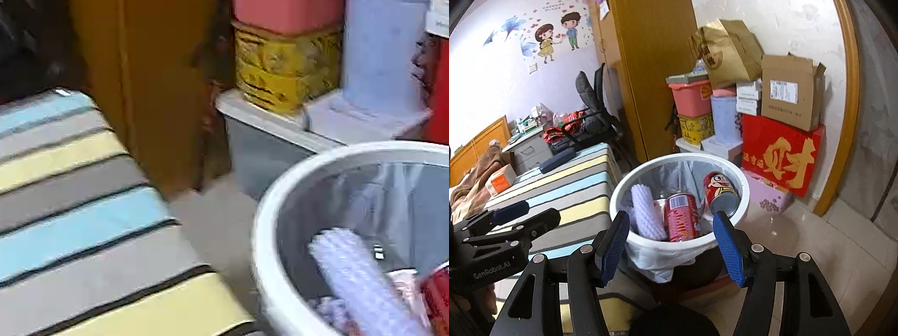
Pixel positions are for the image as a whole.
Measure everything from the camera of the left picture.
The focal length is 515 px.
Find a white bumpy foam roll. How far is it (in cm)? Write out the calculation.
Position in the image: (370, 295)
Endpoints: (350, 317), (394, 285)
Size in pixels = sqrt((394 - 350)**2 + (317 - 285)**2) = 54 px
True size ~ 3.0 cm
Distance from the camera = focal length * true size / size in pixels = 515 * 3.0 / 54 = 28.6 cm
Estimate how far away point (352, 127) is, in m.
0.931
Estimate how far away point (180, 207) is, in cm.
117.0
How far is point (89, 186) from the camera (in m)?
0.357
